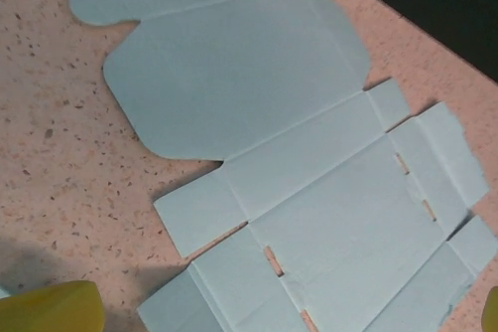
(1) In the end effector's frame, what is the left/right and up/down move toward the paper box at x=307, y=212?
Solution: 0.01 m right / 0.08 m down.
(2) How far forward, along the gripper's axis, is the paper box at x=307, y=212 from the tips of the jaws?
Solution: Roughly 0.15 m.
